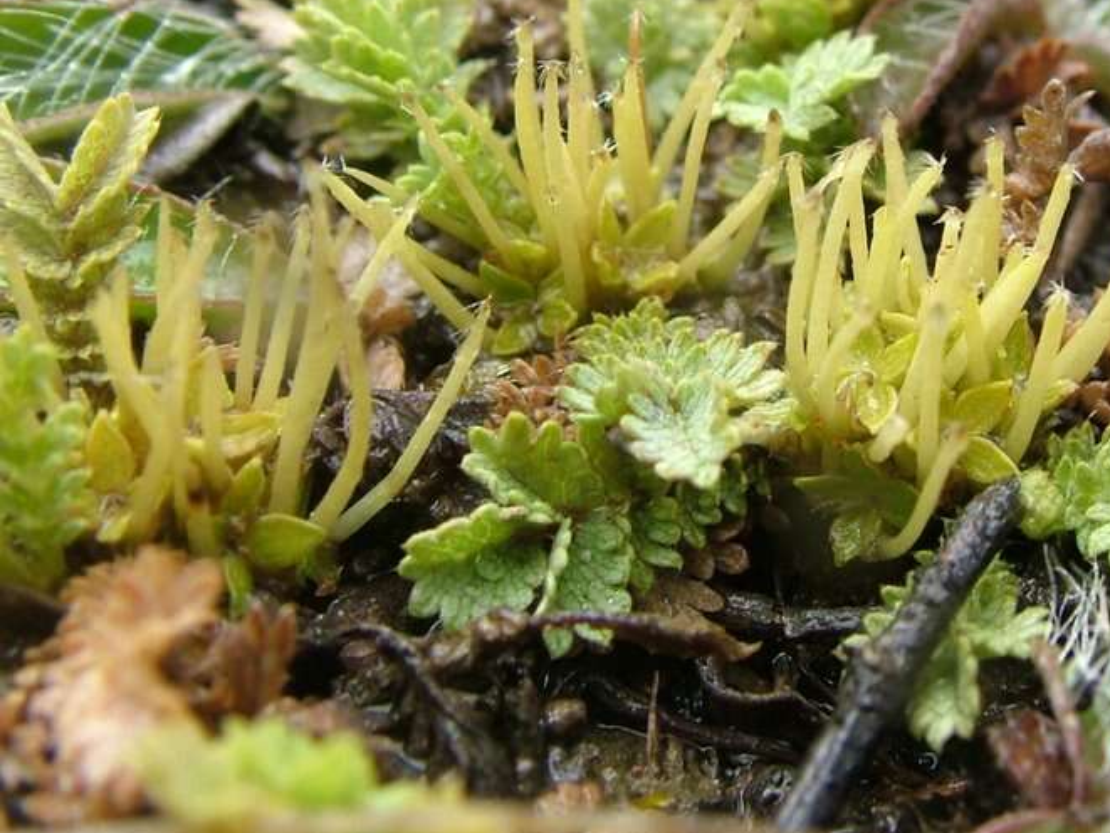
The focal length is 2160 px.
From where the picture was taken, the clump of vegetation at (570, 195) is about 9.0cm away.
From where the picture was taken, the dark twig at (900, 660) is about 8.3cm away.
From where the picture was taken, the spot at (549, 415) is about 8.9cm away.
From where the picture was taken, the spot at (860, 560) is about 8.9cm away.
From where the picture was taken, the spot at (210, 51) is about 10.1cm away.
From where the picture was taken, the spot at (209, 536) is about 8.3cm away.
